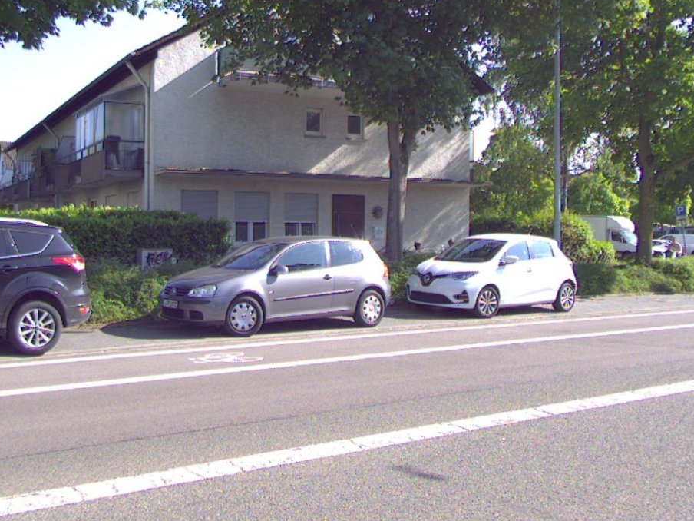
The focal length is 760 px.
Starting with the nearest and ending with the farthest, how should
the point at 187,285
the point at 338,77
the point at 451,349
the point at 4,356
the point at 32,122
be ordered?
the point at 4,356 < the point at 451,349 < the point at 187,285 < the point at 338,77 < the point at 32,122

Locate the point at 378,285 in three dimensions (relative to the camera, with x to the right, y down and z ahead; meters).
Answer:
(0.51, 0.41, 13.45)

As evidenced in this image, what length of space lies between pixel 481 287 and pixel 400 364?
6969 millimetres

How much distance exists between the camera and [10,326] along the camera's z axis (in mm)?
9060

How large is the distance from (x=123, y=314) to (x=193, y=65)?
12518 millimetres

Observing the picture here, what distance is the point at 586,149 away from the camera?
101 ft

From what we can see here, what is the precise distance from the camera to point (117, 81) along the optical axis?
82.7 feet

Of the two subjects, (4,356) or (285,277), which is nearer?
(4,356)

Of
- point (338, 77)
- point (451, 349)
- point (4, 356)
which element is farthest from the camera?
point (338, 77)

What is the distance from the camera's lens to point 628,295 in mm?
19834

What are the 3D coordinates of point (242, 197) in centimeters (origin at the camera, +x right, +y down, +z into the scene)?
(-338, -194, 2397)

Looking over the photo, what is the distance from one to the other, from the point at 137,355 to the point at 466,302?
7.70 meters

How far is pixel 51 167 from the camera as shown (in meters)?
29.0

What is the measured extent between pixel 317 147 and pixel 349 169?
1.47m

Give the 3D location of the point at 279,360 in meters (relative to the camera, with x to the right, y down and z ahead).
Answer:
(-0.80, 1.13, 8.90)

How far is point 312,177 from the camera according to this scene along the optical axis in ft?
82.8

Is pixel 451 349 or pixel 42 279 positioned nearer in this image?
pixel 42 279

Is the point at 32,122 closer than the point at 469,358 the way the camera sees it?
No

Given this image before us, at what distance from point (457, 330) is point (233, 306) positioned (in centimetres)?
349

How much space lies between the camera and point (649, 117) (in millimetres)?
24164

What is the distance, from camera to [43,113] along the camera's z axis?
33174mm

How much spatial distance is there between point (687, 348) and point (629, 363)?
5.75ft

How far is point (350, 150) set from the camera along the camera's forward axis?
26.0 metres
